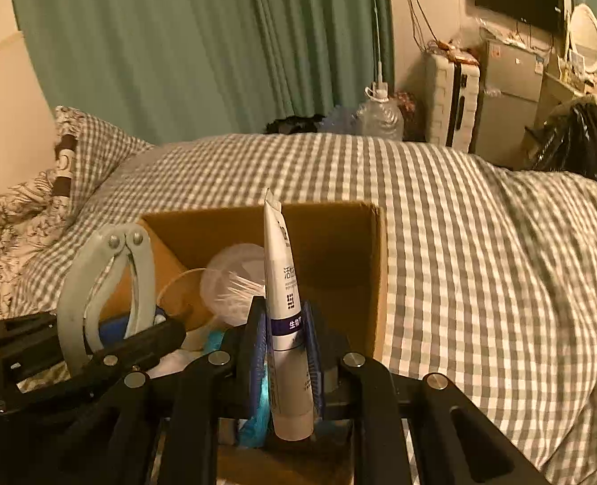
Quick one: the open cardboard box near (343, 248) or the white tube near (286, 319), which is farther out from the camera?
My answer is the open cardboard box.

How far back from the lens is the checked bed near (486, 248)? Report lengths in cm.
Somewhere near 27 centimeters.

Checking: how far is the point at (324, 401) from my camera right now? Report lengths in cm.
Close to 7 centimeters.

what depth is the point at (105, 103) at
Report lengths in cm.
Around 66 centimeters.

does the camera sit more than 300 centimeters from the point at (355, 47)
no

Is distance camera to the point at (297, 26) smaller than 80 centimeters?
no

